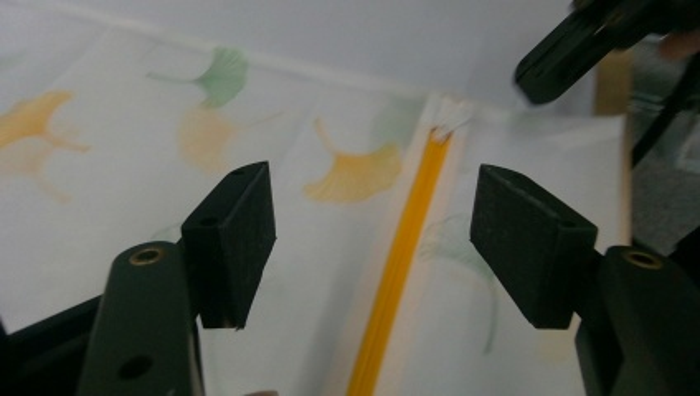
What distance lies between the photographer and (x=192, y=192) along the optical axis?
18.1 centimetres

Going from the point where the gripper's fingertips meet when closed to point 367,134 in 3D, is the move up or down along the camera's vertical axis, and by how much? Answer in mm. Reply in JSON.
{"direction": "up", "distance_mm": 31}

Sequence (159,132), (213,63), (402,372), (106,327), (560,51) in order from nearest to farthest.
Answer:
(106,327)
(402,372)
(560,51)
(159,132)
(213,63)

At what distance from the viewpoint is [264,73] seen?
0.23 meters

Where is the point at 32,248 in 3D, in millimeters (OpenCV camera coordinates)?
(-150, 24, 167)

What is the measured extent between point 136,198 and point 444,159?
160 mm

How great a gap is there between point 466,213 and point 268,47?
16.9 cm

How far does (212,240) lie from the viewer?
0.07m

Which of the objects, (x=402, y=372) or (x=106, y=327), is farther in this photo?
(x=402, y=372)

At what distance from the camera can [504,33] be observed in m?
0.25

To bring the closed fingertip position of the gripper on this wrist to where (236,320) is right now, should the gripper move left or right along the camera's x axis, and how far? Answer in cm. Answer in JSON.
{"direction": "left", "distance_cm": 3.0}

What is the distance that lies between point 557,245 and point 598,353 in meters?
0.02

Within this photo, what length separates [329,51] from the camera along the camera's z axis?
237mm

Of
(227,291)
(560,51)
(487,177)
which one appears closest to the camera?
(227,291)

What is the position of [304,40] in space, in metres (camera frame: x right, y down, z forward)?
(-0.031, -0.108, 0.243)

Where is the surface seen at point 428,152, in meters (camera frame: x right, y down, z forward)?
(0.042, -0.025, 0.193)

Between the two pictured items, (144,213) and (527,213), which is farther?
(144,213)

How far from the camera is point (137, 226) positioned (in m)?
0.17

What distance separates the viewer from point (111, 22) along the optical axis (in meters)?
0.26

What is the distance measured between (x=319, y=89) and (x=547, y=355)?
0.18 metres

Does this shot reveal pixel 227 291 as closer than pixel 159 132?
Yes

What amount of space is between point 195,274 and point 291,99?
0.16m

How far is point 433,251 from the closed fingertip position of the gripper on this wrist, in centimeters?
7.2

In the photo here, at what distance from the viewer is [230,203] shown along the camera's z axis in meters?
0.08

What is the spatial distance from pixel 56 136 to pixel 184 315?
0.688 ft

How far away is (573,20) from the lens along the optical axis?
0.575ft

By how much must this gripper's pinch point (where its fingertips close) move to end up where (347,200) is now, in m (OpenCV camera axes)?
(-0.006, 0.006, 0.070)
